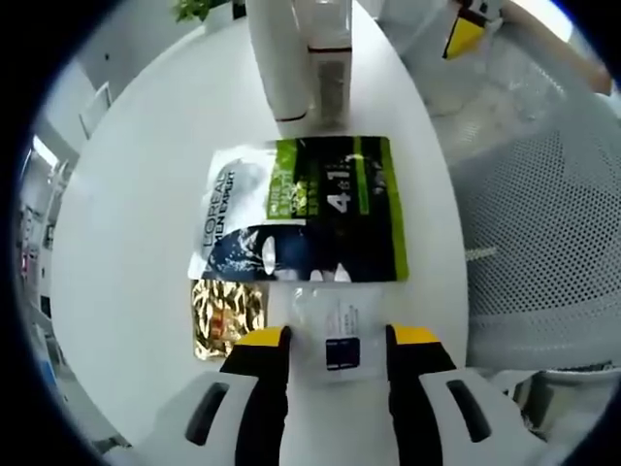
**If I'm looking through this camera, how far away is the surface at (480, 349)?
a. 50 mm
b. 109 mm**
b

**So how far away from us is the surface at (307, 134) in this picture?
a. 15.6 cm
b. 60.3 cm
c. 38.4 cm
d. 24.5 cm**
a

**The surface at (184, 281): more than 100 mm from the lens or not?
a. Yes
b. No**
a

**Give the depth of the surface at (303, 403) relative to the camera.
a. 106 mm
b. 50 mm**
a

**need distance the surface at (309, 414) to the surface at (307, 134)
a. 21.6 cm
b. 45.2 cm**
a

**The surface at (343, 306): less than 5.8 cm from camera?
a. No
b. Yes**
a

